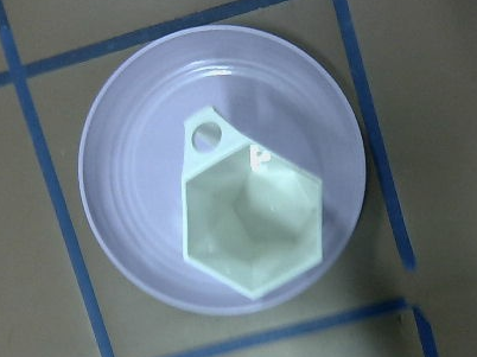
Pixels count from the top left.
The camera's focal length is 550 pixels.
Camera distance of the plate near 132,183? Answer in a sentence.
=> The camera sees the plate near 132,183 at a depth of 42.6 cm.
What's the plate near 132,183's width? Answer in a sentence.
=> The breadth of the plate near 132,183 is about 21.4 cm.
